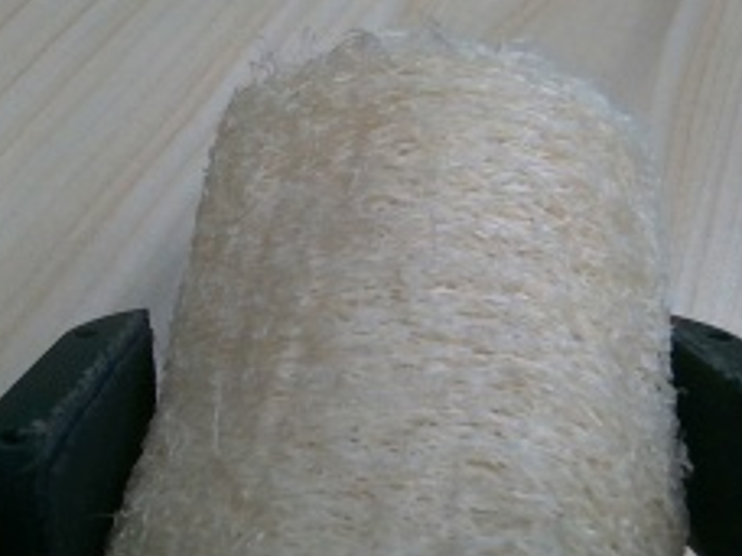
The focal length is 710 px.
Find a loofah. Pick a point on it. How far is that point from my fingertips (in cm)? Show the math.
Where the fingertips would meet: pixel (389, 359), depth ≈ 11.4 cm
Loofah: pixel (421, 395), depth ≈ 6.2 cm
Forward = object depth − fingertip depth = 6.2 − 11.4 = -5.2 cm
Right of the fingertips ≈ -0.1 cm
Down from the fingertips ≈ 0.0 cm
Total distance = √(forward² + right² + down²) = √((-5.2)² + (-0.1)² + 0.0²) = 5.2 cm
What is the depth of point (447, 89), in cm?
7.8
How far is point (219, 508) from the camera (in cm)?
6.2
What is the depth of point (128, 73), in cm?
16.0
